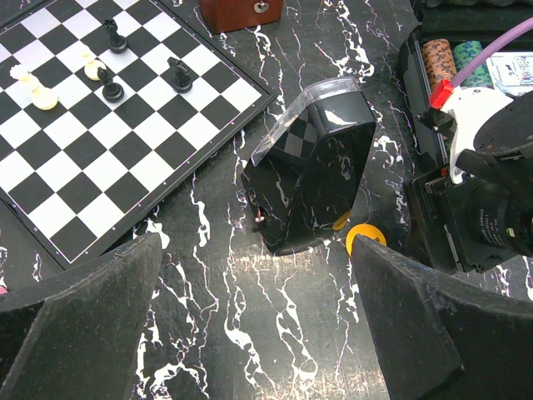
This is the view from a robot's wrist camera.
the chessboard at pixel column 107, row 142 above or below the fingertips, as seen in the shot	above
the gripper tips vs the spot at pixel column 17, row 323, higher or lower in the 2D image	higher
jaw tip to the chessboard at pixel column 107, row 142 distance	0.291 m
